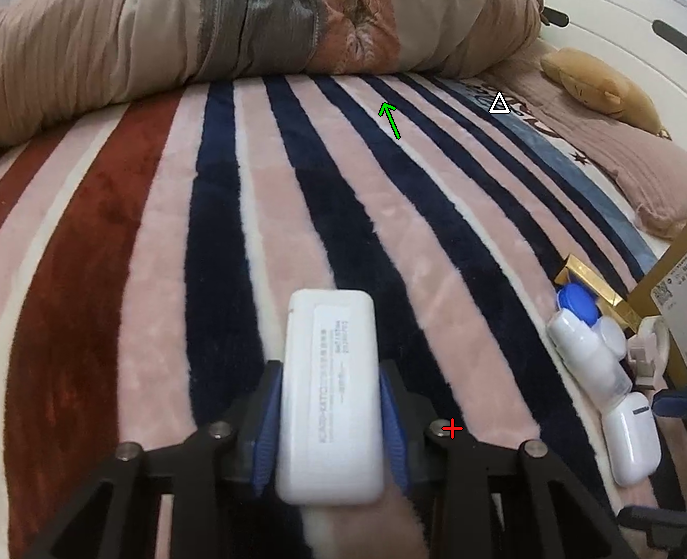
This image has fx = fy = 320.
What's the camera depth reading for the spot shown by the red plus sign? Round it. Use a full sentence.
From where the picture was taken, the spot shown by the red plus sign is about 8 cm away.
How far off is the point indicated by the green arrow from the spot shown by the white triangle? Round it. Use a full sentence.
The distance separating the spot shown by the white triangle and the point indicated by the green arrow is roughly 26 cm.
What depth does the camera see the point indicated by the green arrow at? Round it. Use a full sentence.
In camera coordinates, the point indicated by the green arrow has a depth of 33 cm.
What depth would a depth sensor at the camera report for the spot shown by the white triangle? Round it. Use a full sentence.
From the viewpoint of this photo, the spot shown by the white triangle is 44 cm away.
